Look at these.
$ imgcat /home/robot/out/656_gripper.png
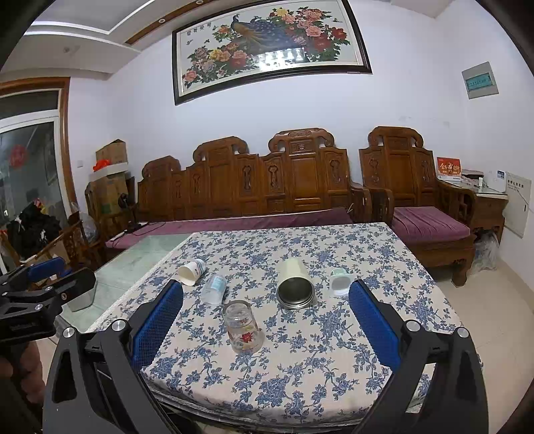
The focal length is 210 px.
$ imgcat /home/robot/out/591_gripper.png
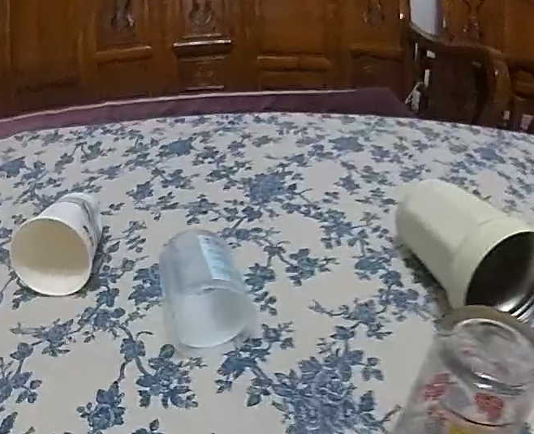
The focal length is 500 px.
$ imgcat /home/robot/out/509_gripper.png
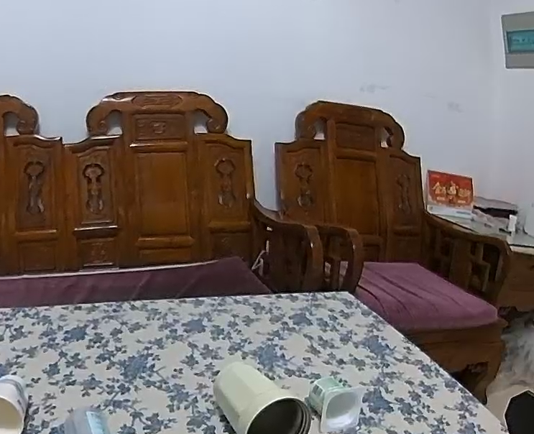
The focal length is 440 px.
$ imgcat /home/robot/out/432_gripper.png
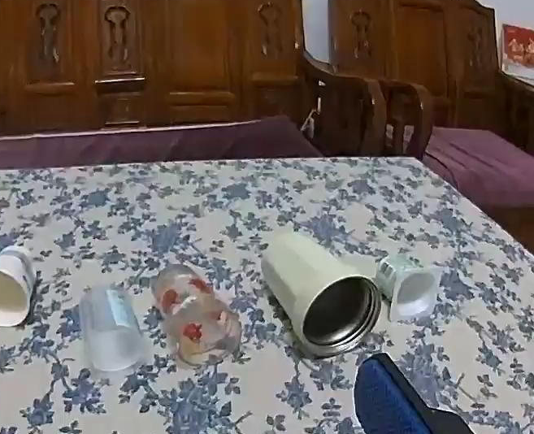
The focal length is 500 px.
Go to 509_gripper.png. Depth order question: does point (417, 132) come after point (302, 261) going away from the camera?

yes

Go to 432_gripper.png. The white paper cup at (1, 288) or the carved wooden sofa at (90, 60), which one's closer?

white paper cup

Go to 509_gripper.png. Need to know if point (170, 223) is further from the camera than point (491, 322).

yes

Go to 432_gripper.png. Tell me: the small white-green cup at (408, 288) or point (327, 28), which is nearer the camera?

small white-green cup at (408, 288)

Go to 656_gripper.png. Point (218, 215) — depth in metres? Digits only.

1.74

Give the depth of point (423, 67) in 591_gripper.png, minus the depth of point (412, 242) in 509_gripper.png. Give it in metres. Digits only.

-0.60

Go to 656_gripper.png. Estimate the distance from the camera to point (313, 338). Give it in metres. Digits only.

0.37

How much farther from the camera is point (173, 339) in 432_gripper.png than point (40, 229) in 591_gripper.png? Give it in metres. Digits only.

0.11

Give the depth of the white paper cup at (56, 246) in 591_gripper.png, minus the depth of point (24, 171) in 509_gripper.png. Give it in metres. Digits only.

-1.06

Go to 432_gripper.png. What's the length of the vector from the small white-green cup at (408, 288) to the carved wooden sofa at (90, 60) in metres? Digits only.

1.25

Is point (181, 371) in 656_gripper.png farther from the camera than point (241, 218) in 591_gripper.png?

no

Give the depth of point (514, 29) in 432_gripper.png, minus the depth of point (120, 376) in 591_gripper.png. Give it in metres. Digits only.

1.43

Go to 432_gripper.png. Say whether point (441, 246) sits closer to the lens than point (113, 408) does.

no

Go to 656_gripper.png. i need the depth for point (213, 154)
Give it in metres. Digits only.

1.69

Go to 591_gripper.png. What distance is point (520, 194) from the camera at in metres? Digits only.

0.60

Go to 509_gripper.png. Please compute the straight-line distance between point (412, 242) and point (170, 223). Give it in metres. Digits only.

1.05

